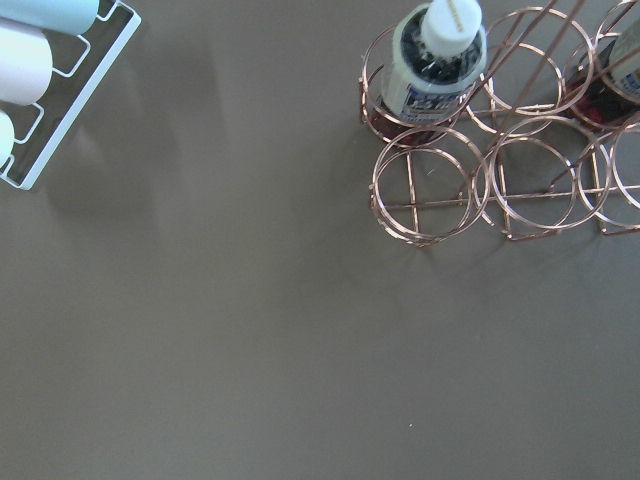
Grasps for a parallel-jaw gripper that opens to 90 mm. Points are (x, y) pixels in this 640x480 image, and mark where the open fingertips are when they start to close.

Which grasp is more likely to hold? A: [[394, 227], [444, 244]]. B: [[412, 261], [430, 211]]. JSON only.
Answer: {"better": "B", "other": "finger_hits_object"}

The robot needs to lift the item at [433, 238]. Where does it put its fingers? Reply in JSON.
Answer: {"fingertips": [[399, 245], [412, 219]]}

